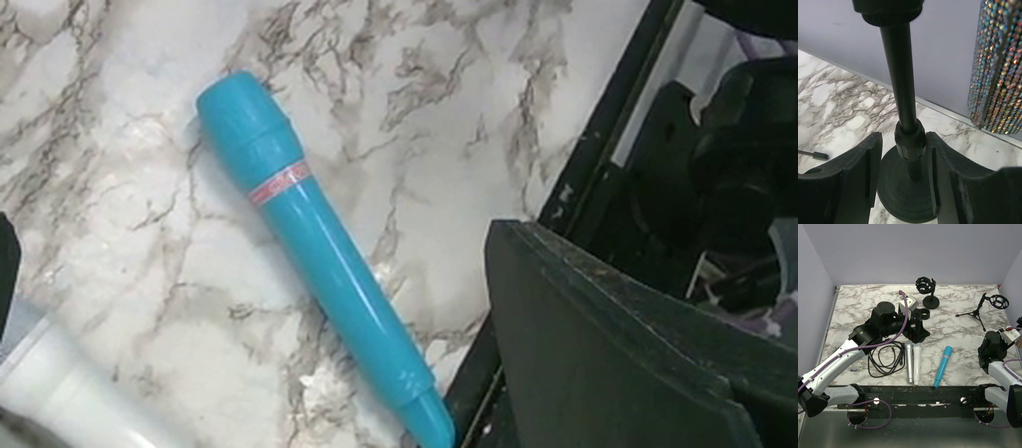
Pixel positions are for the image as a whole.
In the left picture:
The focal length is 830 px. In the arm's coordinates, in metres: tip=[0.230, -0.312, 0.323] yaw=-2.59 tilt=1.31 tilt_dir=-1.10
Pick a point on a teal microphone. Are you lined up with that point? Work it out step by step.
Teal microphone: at (318, 244)
Where the gripper would land if lowered vertically: (114, 408)
Offset right in the picture ≈ 0.101 m
Offset up in the picture ≈ 0.088 m
Picture right, in the arm's axes = (cos(yaw), sin(yaw)) = (cos(-2.59), sin(-2.59)) = (-0.852, -0.524)
Picture up, in the arm's axes = (-sin(yaw), cos(yaw)) = (0.524, -0.852)
Move = offset right × picture right + offset up × picture up = 0.101 × (-0.852, -0.524) + 0.088 × (0.524, -0.852) = (-0.040, -0.128) m
Target = tip + move = (0.230, -0.312) + (-0.040, -0.128) = (0.190, -0.440) m
Length of the move = √((-0.040)² + (-0.128)²) = 0.134 m
Lined up (within 0.02 m)? 0.134 ≥ 0.02, so no
